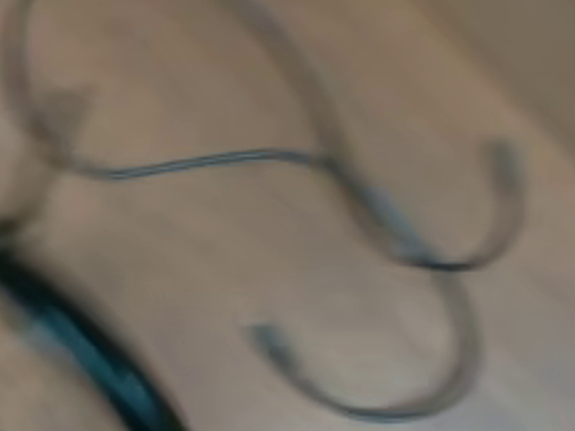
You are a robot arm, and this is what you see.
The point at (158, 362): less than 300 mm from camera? no
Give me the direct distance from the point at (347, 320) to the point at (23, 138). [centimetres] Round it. 24 cm
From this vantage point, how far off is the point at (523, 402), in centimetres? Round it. 52 cm
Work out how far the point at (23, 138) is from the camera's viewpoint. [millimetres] 528 mm
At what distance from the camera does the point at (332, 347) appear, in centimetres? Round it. 51 cm
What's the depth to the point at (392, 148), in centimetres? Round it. 57 cm
